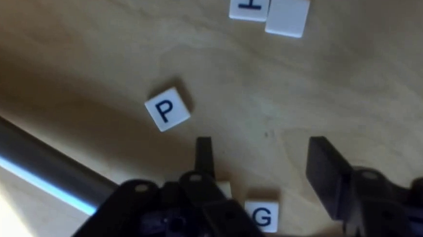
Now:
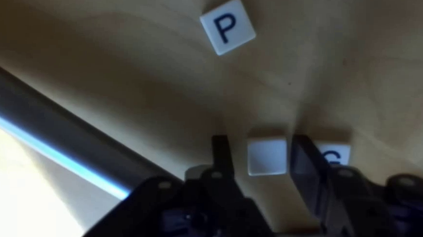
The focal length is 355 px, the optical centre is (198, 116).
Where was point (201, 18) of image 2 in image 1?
[145, 103]
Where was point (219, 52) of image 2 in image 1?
[161, 129]
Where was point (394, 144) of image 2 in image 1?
[317, 200]
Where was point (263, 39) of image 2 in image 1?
[196, 118]
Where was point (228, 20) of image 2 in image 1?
[167, 105]
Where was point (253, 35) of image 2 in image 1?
[188, 116]
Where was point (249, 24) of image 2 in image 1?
[184, 108]
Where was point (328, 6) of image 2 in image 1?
[247, 91]
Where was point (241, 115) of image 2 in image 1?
hidden
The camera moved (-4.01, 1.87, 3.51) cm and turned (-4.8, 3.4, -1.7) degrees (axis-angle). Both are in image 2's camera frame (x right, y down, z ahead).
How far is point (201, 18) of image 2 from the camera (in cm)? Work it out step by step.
Same point in image 1: (145, 103)
Lens distortion: small
Without the rotation = (145, 103) rotated by (4.8, -3.4, 1.7) degrees = (124, 71)
Disparity in x = 124 − 201 = -77 px
Pixels from centre = 124 − 198 = -74 px
Depth = (focal length × move right − pixels from centre × move ahead) / disparity = (355 × (-4.01) − (-74) × 3.51) / (-77) = (-1423.55 − (-259.74)) / (-77) = -1163.81 / (-77) = 15.1 cm
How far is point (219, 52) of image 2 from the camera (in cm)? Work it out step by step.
Same point in image 1: (161, 129)
Lens distortion: small
Without the rotation = (161, 129) rotated by (4.8, -3.4, 1.7) degrees = (140, 98)
Disparity in x = 140 − 219 = -79 px
Pixels from centre = 140 − 198 = -58 px
Depth = (focal length × move right − pixels from centre × move ahead) / disparity = (355 × (-4.01) − (-58) × 3.51) / (-79) = (-1423.55 − (-203.58)) / (-79) = -1219.97 / (-79) = 15.4 cm
